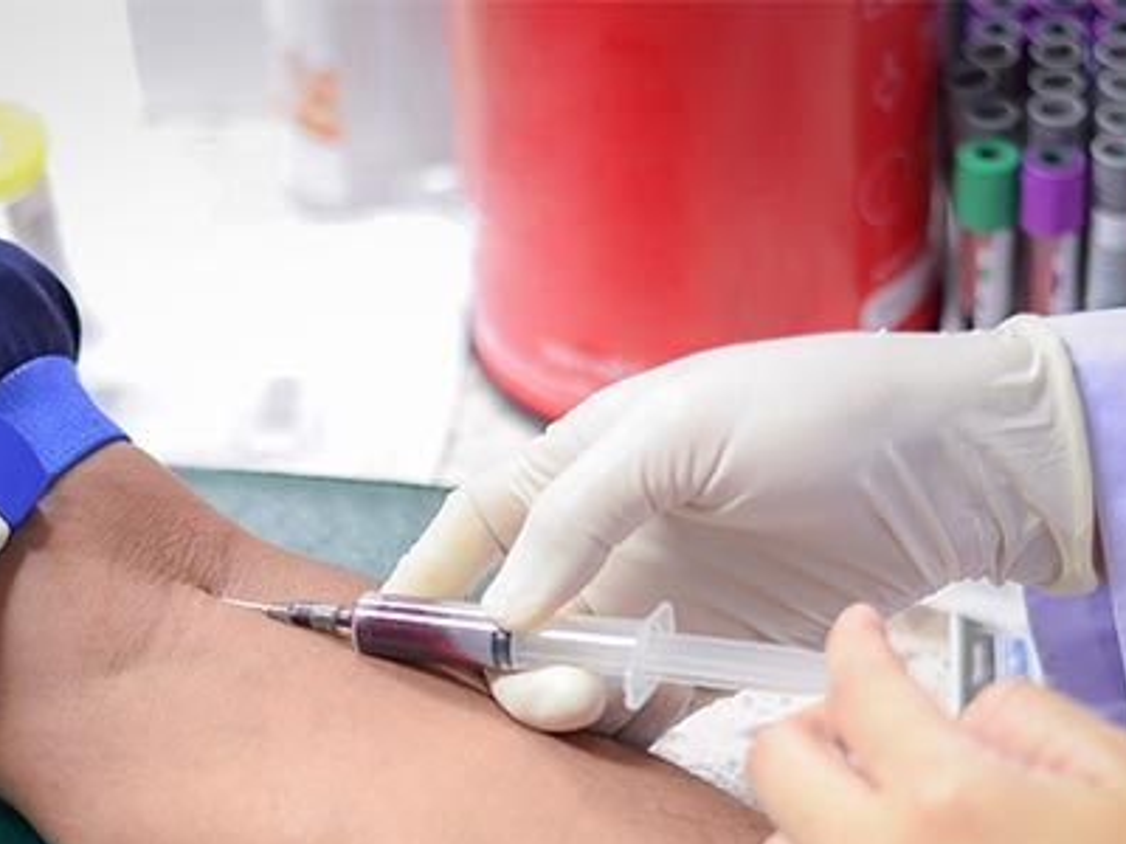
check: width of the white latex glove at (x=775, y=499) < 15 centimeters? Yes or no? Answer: Yes.
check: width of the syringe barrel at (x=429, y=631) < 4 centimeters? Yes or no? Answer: Yes.
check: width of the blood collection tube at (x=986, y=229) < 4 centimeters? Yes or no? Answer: Yes.
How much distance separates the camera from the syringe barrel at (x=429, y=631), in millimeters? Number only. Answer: 991
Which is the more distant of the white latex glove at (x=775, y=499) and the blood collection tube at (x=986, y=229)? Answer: blood collection tube
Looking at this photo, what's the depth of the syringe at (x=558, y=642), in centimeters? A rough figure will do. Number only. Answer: 99
